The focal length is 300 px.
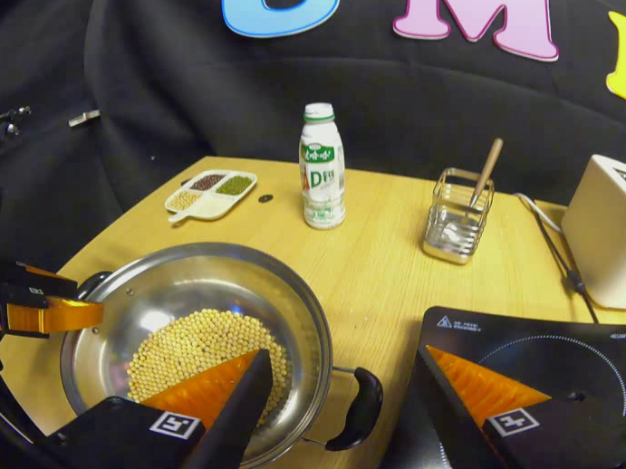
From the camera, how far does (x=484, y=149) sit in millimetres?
581

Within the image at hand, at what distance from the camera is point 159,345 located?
0.278 meters

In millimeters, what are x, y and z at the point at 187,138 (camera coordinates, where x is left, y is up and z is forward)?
(363, 304, 732)

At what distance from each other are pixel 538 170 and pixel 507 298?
1.572 feet

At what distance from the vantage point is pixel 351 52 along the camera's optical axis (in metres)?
0.521

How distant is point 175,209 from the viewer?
508 mm

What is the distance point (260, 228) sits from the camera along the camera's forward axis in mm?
475

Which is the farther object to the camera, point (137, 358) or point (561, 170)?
point (561, 170)

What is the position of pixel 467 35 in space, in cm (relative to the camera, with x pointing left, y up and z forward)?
(-30.9, 47.7, 41.1)

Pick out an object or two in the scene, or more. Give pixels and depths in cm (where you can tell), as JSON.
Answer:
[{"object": "stick", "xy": [486, 170], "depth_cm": 36.2}, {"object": "white bottle", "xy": [322, 167], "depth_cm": 38.9}, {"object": "black induction cooktop", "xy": [541, 361], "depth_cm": 18.4}, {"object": "steel pot", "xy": [169, 285], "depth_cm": 31.3}, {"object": "white toaster", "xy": [622, 234]}]

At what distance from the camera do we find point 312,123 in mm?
363

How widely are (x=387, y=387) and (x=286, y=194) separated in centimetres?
42.6

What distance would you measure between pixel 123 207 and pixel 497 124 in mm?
1129

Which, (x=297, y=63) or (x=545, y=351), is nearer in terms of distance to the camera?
(x=545, y=351)

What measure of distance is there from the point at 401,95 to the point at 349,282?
491mm

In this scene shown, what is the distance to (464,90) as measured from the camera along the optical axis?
0.505 metres

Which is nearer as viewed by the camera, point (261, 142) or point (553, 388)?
point (553, 388)

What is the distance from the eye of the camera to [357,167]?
0.716 metres
